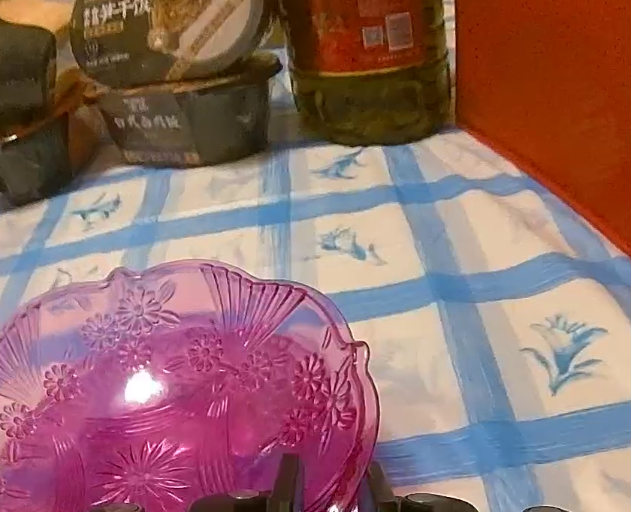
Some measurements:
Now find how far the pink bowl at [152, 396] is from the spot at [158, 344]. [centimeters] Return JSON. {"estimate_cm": 2.1}
